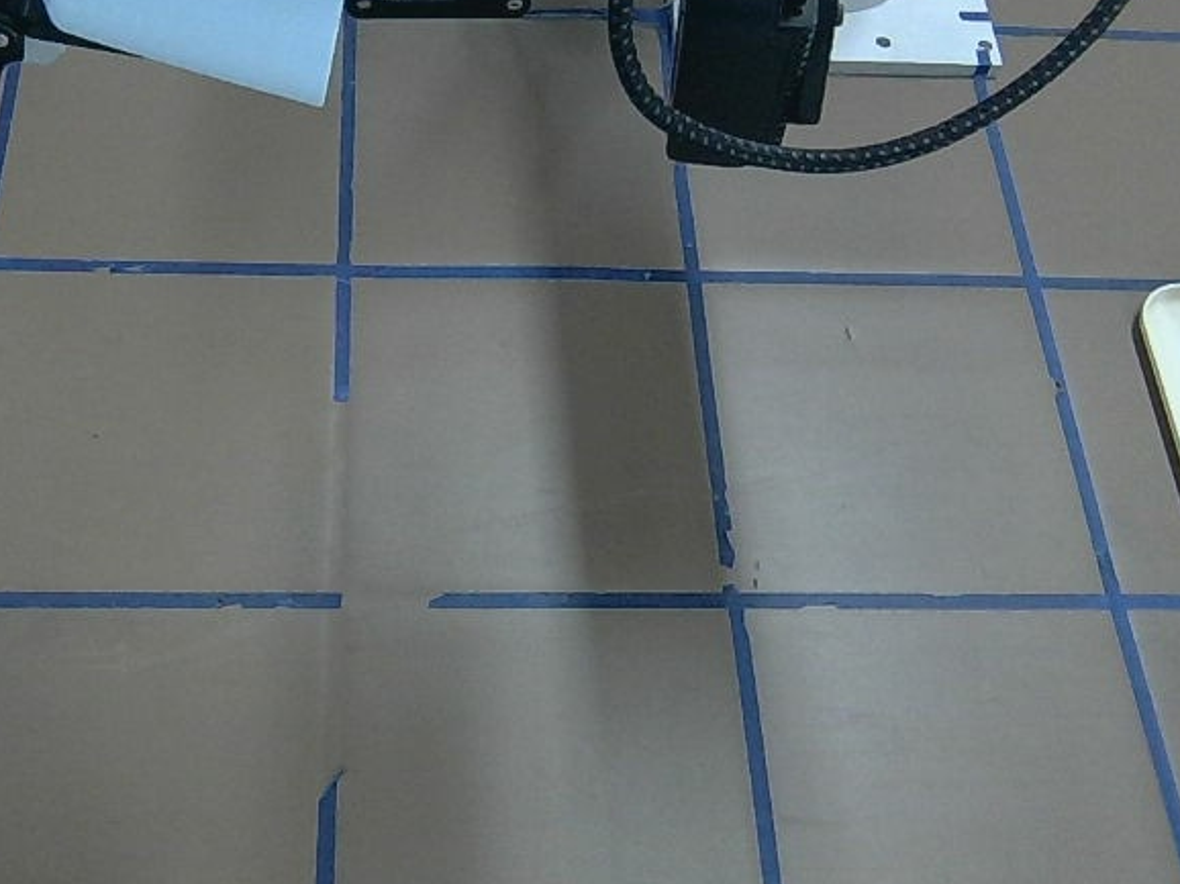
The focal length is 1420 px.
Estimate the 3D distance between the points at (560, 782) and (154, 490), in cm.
30.4
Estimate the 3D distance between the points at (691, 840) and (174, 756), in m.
0.293
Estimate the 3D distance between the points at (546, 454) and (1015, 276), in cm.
36.4
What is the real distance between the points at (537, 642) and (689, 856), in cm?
14.6
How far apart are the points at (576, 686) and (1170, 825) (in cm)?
34.3
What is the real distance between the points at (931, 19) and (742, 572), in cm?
48.9
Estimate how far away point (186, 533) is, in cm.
86.8
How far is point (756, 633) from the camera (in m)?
0.855
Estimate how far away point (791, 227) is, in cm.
100.4
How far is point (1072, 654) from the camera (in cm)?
86.0
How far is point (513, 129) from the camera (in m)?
1.038
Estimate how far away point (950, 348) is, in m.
0.961
